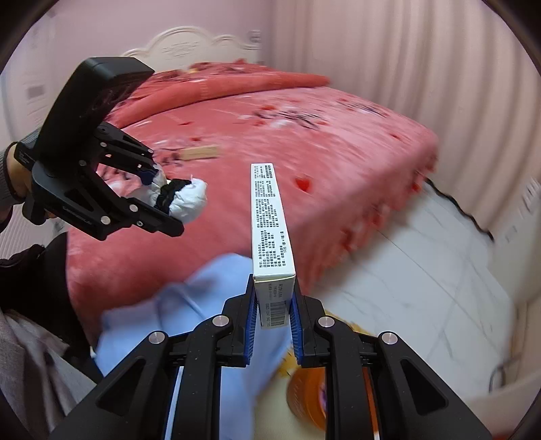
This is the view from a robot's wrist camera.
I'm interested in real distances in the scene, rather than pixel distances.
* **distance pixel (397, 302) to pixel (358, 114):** 89.4 cm
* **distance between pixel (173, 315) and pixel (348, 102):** 135.4 cm
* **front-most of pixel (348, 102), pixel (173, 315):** Pixel (173, 315)
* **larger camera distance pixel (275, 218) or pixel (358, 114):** Pixel (358, 114)
